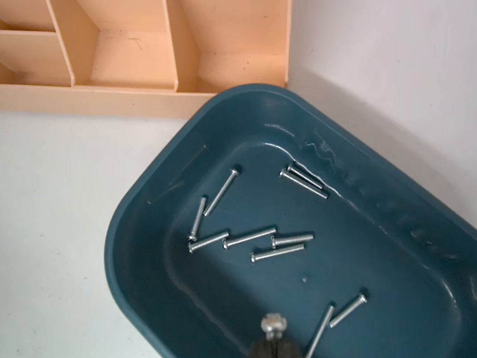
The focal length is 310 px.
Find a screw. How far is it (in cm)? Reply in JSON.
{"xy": [360, 300], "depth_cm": 23.2}
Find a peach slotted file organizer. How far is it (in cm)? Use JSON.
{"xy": [142, 17], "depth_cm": 24.5}
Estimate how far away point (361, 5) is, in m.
0.30
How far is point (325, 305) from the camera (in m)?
0.23
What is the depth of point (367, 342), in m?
0.23
